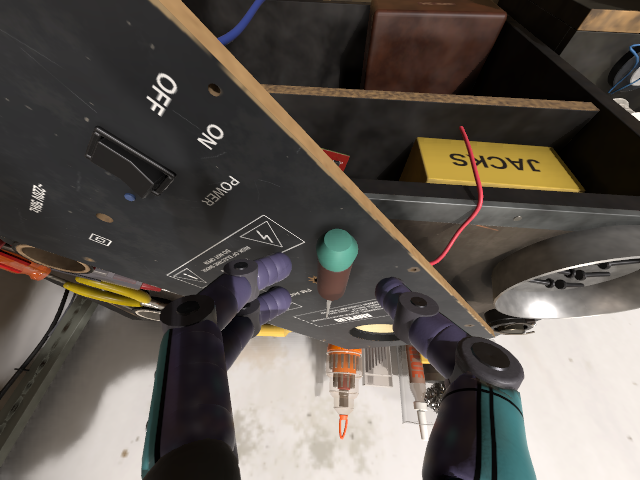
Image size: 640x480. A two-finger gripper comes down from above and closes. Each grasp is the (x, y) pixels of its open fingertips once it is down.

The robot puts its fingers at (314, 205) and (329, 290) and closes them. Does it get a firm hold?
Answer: Yes

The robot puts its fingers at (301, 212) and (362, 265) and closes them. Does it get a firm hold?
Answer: No

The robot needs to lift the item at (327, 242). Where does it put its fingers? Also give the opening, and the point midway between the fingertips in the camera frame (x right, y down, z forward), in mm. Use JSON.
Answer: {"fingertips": [[293, 256], [373, 261]], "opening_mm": 35, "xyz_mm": [6, 8, 106]}

